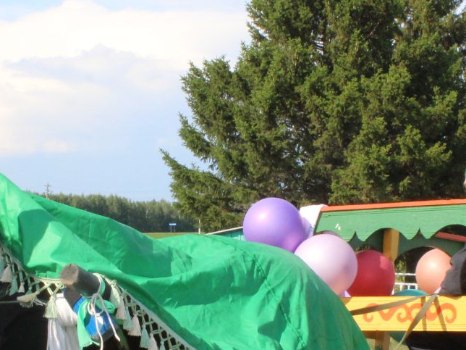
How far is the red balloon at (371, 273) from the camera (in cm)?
510.2
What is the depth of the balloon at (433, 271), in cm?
532.0
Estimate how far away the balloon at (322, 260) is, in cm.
466.0
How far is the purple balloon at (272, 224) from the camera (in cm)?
496.1
